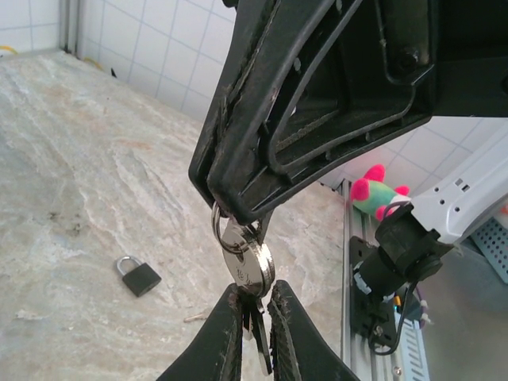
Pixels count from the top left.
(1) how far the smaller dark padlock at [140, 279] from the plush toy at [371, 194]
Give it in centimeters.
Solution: Approx. 47.5 cm.
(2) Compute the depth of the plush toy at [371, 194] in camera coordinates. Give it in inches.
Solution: Approx. 24.9 in.
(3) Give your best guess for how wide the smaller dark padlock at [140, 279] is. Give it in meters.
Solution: Approx. 0.030 m.
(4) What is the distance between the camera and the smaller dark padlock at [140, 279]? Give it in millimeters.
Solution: Approx. 342 mm.
